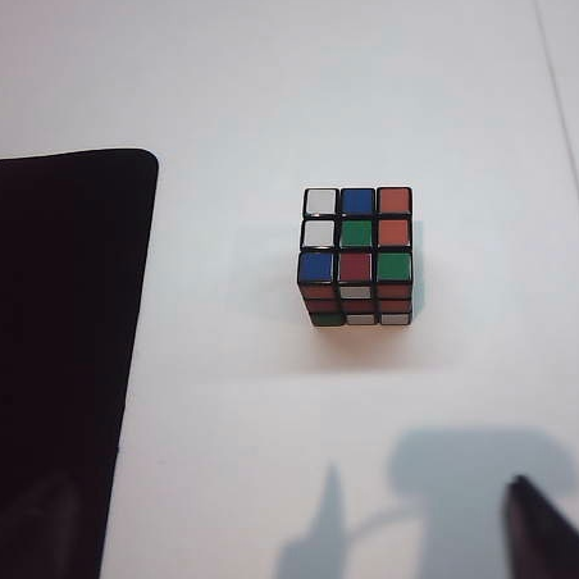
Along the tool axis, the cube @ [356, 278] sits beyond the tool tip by 17.7 cm.
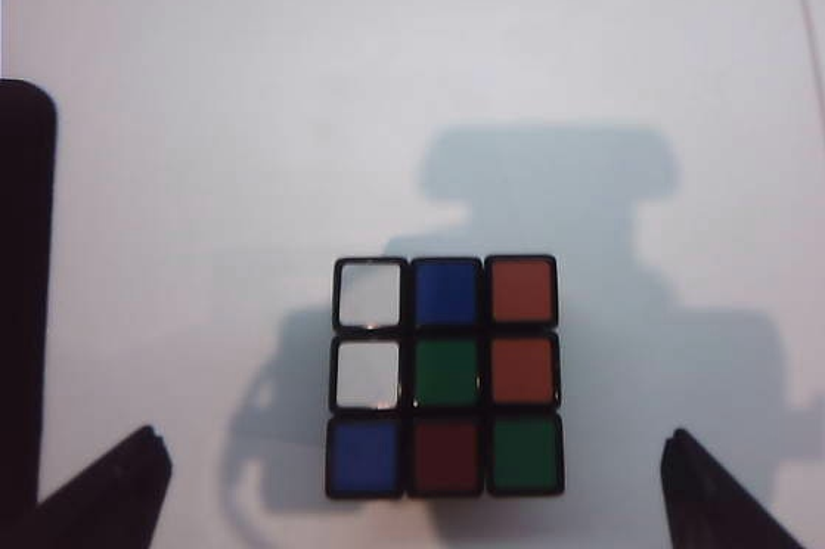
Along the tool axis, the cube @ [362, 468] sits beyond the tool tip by 3.9 cm.
